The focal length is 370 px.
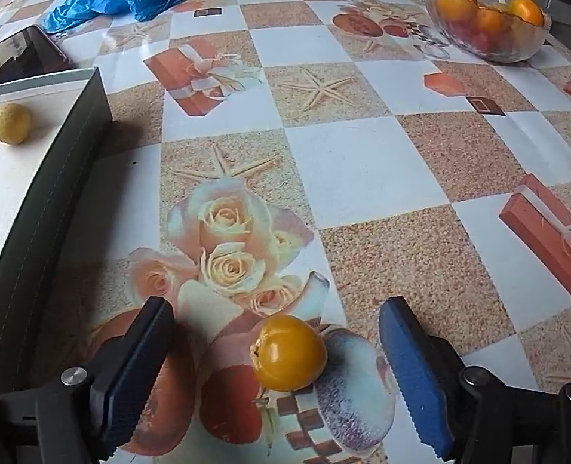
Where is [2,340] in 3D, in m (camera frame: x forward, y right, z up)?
(0.090, -0.091, -0.037)

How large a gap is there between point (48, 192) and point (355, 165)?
0.136 meters

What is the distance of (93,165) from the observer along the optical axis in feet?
0.550

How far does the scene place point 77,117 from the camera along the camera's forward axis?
0.476ft

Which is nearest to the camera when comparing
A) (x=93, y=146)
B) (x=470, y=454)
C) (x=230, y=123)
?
(x=470, y=454)

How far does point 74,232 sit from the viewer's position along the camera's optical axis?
0.143m

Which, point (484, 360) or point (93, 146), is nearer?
point (484, 360)

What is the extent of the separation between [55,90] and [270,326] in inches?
6.97

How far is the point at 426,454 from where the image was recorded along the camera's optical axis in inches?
3.78

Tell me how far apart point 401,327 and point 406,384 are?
1.7 centimetres

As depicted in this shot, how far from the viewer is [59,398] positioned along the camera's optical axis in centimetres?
6.3

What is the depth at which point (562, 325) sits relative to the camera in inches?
4.71

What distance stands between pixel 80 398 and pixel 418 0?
44.1cm

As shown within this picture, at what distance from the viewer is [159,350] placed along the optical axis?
101 mm

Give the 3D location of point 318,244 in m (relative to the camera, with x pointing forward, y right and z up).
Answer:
(0.144, 0.013, -0.005)

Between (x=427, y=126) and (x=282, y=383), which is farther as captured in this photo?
(x=427, y=126)

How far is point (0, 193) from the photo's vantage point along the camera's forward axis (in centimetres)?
15.2
